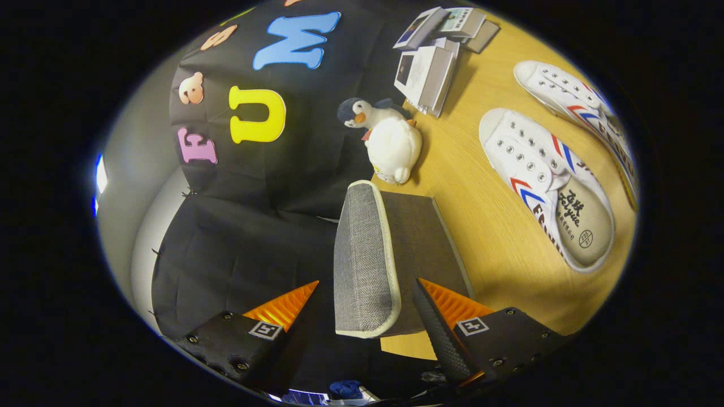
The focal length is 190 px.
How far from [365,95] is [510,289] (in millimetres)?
777

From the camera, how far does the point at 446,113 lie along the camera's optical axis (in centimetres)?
32.0

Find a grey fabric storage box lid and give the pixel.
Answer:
(363, 254)

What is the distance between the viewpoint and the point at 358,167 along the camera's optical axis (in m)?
0.859

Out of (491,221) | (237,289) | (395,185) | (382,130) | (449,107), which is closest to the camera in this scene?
(491,221)

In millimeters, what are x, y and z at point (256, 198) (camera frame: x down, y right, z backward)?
(-89, -680, -999)

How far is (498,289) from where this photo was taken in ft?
0.619

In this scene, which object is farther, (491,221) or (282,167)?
(282,167)

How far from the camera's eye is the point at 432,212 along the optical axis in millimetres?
315

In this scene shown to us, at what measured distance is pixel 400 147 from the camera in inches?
14.87

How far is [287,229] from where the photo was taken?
38.34 inches

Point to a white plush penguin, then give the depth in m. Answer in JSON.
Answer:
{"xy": [387, 138], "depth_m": 0.389}

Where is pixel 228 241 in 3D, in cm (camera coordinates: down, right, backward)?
(19.4, -75.9, -79.7)

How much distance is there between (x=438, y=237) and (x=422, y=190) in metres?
0.175

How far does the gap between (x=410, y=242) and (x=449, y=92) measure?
37.0cm

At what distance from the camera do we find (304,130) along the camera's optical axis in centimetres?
69.3

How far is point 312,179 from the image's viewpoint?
913 mm

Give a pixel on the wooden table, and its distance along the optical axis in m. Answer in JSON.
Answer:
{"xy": [481, 226], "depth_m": 0.246}

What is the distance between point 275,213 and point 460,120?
3.453 ft

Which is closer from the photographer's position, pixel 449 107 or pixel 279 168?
pixel 449 107
